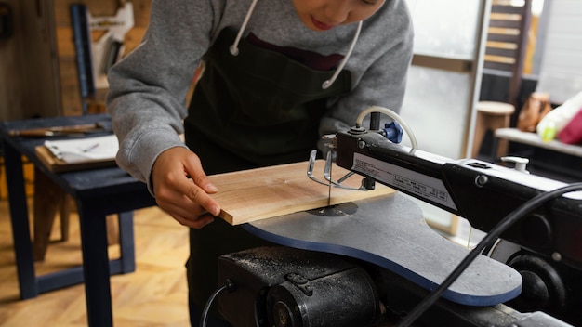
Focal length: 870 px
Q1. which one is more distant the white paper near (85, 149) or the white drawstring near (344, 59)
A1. The white paper.

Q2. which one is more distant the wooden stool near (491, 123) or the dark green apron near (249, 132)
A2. The wooden stool.

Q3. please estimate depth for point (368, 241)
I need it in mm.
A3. 1376 mm.

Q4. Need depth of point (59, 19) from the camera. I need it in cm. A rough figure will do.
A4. 407 cm.

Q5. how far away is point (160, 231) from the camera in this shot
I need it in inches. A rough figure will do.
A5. 149 in.

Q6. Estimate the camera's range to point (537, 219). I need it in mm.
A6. 1211 mm.

